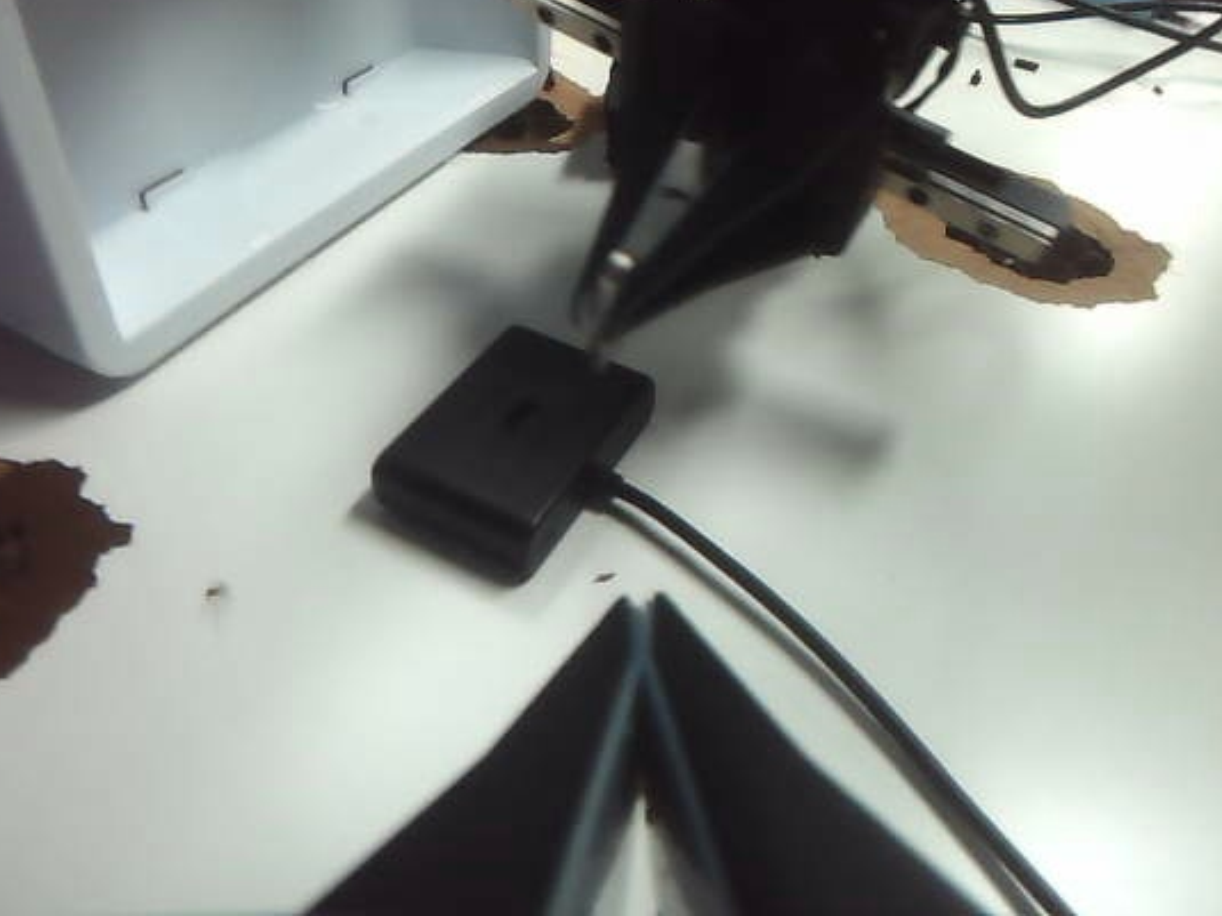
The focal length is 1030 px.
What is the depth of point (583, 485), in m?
0.292
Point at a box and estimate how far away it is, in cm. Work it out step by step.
Pixel: (515, 448)
Opposite edges: (431, 542), (595, 361)
Size in the image = √((595 - 431)² + (542 - 361)²) = 244 px
Physical size ≈ 7.3 cm
Depth = focal length · physical size / size in the image = 1030 · 7.3 / 244 = 30.8 cm
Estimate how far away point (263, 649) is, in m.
0.264
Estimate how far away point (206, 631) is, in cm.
26.7
